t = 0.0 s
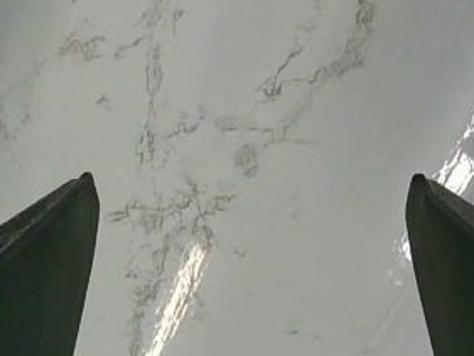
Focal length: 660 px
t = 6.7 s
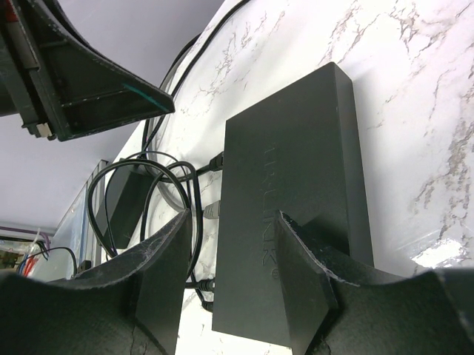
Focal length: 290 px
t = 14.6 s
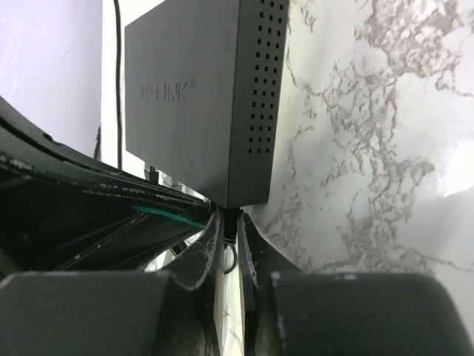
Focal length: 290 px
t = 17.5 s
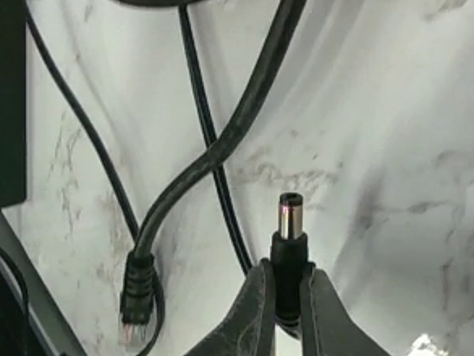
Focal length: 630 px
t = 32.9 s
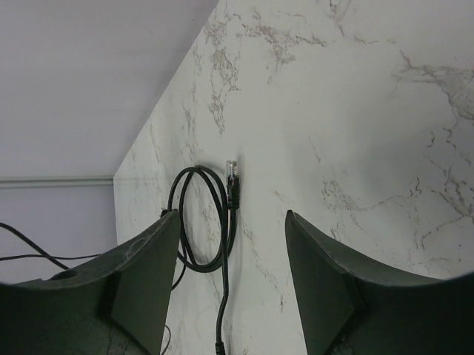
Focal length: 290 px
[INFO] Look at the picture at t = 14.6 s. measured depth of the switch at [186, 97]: 0.149 metres.
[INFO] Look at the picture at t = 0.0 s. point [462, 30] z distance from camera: 0.198 metres.
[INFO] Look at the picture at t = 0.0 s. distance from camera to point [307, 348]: 0.252 metres.
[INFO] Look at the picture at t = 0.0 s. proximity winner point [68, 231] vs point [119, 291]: Point [68, 231].
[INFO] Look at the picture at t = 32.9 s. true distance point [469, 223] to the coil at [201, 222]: 0.271 metres.
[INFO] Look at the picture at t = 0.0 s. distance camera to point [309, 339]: 0.251 metres.
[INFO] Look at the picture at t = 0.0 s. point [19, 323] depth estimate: 0.105 metres.
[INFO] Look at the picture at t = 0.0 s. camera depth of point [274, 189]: 0.255 metres.
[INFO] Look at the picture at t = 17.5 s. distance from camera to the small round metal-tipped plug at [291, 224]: 0.138 metres.
